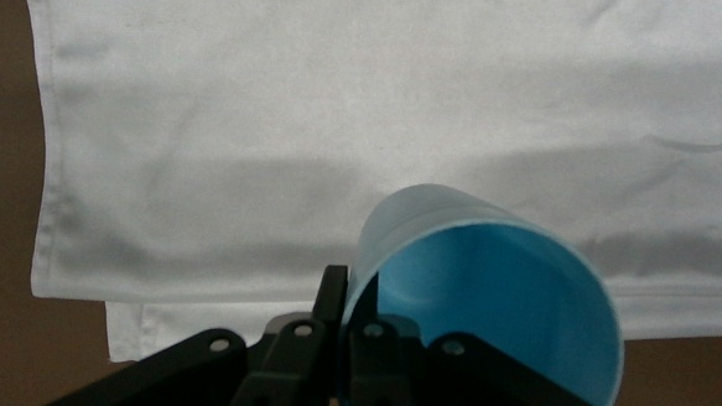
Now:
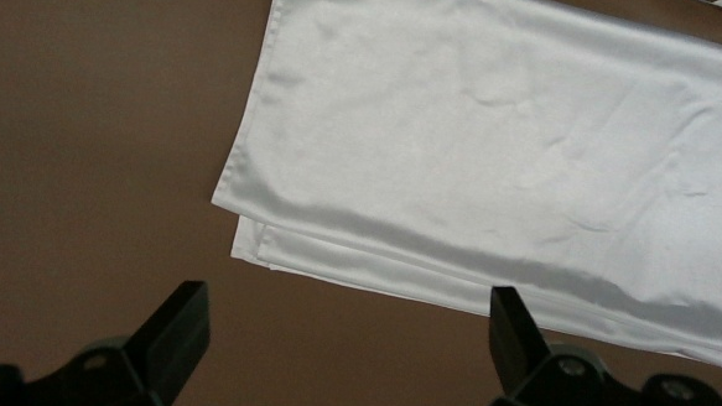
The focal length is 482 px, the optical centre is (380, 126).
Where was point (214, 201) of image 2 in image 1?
[37, 292]
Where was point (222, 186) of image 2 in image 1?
[40, 264]
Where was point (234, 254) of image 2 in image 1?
[116, 357]
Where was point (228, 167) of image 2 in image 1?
[43, 229]
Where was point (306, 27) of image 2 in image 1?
out of view
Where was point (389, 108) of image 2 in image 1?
[282, 42]
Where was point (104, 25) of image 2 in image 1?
out of view
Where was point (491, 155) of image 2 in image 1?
[489, 71]
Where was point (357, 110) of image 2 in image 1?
[227, 65]
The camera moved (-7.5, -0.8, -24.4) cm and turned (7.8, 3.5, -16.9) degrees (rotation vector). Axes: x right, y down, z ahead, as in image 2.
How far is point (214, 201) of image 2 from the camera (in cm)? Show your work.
In image 1: (37, 292)
Lens distortion: small
Without the rotation = (37, 292) rotated by (-7.8, -3.5, 16.9) degrees = (-74, 254)
Shift in x = -74 - 214 = -288 px
Pixels from centre = -74 - 380 = -454 px
Depth = (focal length * move right - pixels from centre * move ahead) / shift = (482 * (-7.5) - (-454) * (-24.4)) / (-288) = (-3615 - 11077.6) / (-288) = -14692.6 / (-288) = 51.0 cm
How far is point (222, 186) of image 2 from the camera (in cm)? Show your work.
In image 1: (40, 264)
Lens distortion: small
Without the rotation = (40, 264) rotated by (-7.8, -3.5, 16.9) degrees = (-58, 225)
Shift in x = -58 - 222 = -280 px
Pixels from centre = -58 - 380 = -438 px
Depth = (focal length * move right - pixels from centre * move ahead) / shift = (482 * (-7.5) - (-438) * (-24.4)) / (-280) = (-3615 - 10687.2) / (-280) = -14302.2 / (-280) = 51.1 cm
